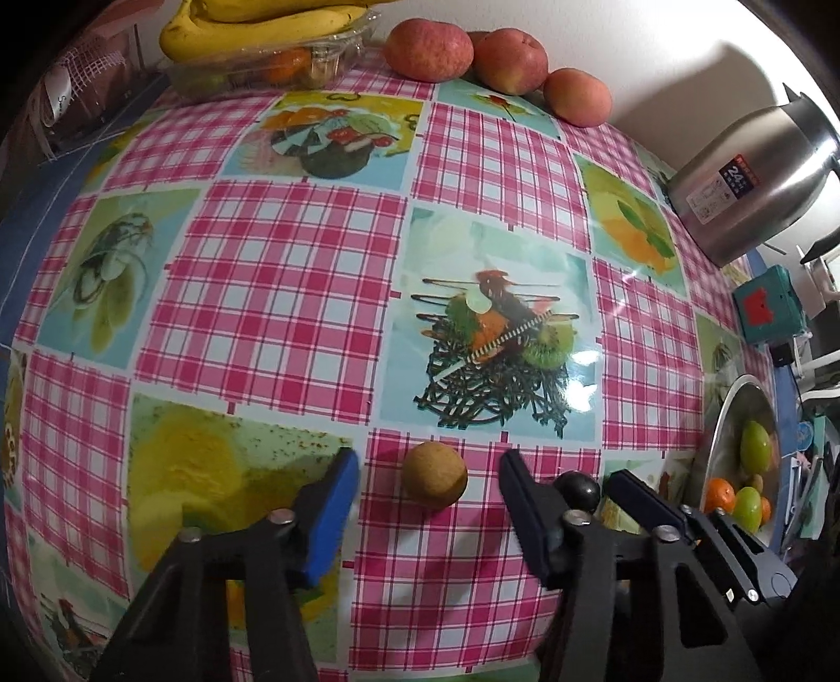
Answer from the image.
**Question:** Looking at the picture, what's the actual width of the small tan round fruit?
**Answer:** It measures about 2.6 centimeters.

**Question:** What's the camera's distance to the small tan round fruit?
**Answer:** The small tan round fruit sits about 11.5 centimeters away.

